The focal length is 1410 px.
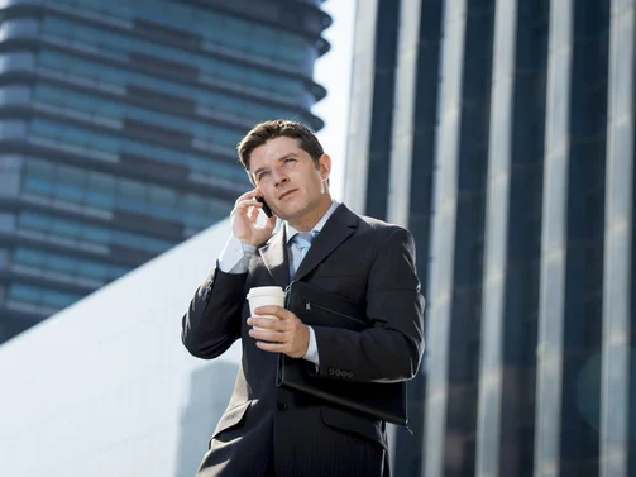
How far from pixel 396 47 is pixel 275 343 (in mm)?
34840

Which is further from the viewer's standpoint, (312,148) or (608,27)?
(608,27)

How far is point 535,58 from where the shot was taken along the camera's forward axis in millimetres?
31678

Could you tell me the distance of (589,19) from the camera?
2939cm

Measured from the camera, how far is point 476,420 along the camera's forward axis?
29887mm

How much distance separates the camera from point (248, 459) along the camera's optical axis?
3.83 metres

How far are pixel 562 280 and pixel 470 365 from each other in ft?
12.7

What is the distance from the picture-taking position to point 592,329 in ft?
88.6

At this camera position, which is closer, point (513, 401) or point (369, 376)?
point (369, 376)

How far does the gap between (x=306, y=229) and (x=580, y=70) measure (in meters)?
25.7

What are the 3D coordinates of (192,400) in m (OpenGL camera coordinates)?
(-3.02, -3.90, -34.08)

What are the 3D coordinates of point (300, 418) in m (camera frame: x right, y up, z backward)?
(-0.05, -0.48, -3.82)

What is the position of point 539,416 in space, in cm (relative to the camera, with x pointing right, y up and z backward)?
(426, -343, -2731)

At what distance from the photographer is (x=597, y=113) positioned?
28644 millimetres

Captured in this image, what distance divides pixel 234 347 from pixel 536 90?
8764 millimetres

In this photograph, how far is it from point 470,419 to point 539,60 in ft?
26.8

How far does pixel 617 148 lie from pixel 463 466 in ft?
24.9

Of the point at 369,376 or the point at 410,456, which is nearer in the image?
the point at 369,376

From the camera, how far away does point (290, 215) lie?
416 cm

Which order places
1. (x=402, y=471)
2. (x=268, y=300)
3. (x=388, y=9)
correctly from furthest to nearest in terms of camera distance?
(x=388, y=9) → (x=402, y=471) → (x=268, y=300)

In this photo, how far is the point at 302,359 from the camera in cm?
375

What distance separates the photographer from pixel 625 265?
83.8ft

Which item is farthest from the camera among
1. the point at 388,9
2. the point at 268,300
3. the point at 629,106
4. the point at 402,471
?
the point at 388,9
